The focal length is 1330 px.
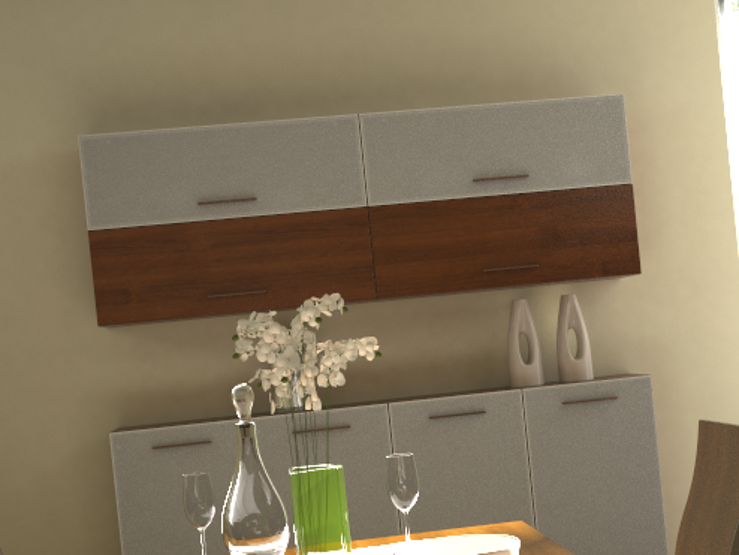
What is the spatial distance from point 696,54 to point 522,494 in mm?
2201

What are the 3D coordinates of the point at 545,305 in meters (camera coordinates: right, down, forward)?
(0.80, 0.13, 6.02)

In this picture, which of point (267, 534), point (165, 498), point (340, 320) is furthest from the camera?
point (340, 320)

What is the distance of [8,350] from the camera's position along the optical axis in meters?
5.81

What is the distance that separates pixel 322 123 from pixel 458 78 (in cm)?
77

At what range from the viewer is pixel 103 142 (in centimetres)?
555

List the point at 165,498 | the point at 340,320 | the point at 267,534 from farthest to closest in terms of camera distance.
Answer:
the point at 340,320
the point at 165,498
the point at 267,534

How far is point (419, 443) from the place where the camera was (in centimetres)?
560

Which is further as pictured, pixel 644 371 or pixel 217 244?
pixel 644 371

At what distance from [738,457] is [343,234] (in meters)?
2.93

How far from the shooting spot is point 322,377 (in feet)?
9.06

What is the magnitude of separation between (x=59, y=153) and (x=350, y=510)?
2001 millimetres

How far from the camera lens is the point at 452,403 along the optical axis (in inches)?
221

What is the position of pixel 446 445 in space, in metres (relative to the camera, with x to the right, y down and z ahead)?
(0.33, 0.71, 5.61)

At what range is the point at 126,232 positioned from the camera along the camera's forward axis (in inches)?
218

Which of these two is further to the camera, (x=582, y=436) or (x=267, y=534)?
(x=582, y=436)

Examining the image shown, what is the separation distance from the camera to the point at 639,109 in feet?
20.0

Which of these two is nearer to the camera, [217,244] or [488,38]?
[217,244]

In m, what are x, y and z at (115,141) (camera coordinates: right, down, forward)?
(-1.04, -0.56, 5.56)

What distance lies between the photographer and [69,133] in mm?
5886

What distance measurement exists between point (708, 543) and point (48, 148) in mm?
3810

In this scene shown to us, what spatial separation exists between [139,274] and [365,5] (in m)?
1.60

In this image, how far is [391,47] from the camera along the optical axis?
19.8 feet
